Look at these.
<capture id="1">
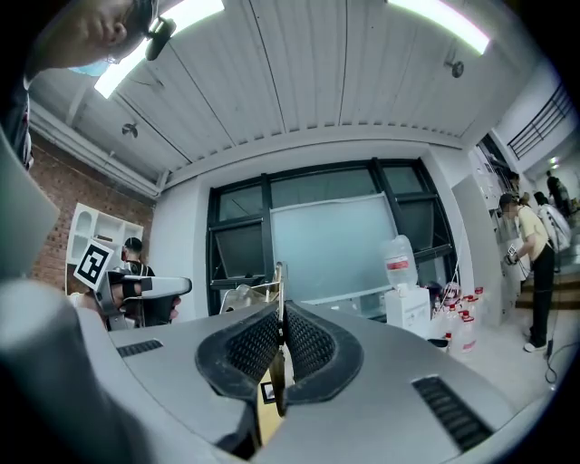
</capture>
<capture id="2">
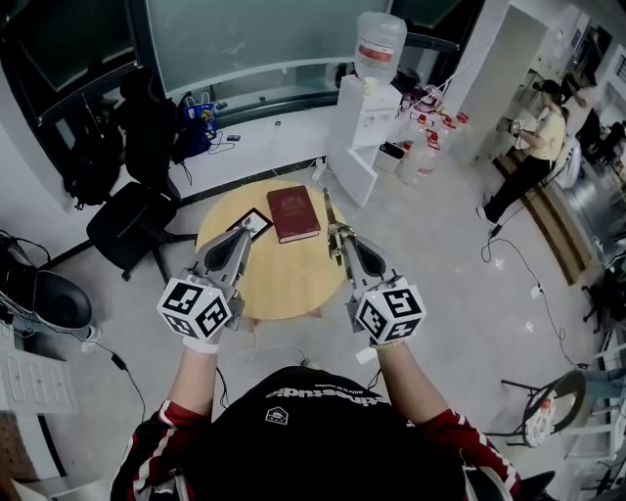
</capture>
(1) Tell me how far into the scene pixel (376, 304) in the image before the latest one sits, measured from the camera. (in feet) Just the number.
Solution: 5.3
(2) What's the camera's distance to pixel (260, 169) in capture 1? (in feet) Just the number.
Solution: 5.9
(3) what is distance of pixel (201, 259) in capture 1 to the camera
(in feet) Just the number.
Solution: 5.3
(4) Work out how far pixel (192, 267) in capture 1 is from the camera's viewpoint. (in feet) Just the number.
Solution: 4.7
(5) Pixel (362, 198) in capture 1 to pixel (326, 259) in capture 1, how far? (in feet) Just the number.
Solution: 3.2
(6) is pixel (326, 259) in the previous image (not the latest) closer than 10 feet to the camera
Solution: Yes.
